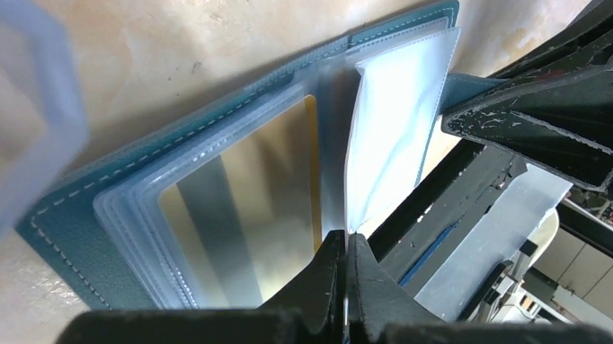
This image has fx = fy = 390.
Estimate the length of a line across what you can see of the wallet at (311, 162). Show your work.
Real size ≈ 17.4 cm
Edges: (72, 287), (477, 77)
Size in pixels = sqrt((477 - 72)^2 + (287 - 77)^2) = 456 px
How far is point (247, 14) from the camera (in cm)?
9.8
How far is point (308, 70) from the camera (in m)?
0.12
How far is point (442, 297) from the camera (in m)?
0.46
